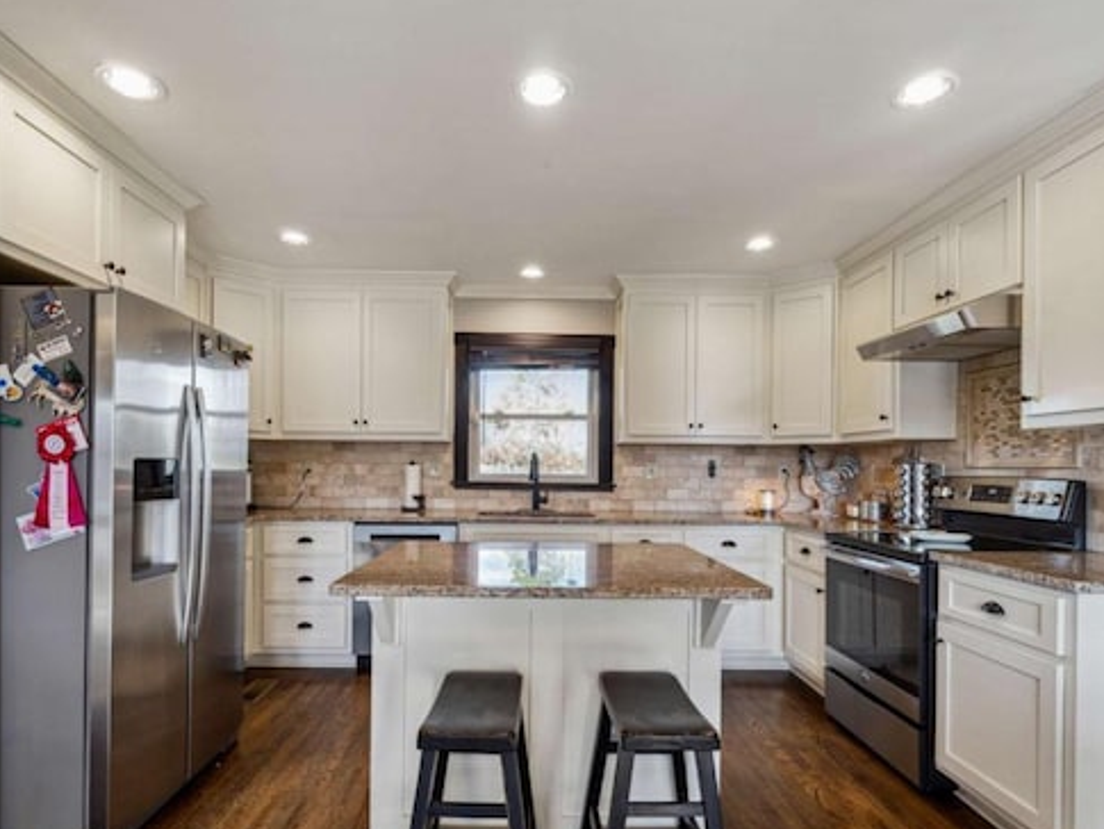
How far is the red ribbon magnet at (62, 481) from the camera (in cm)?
183.2
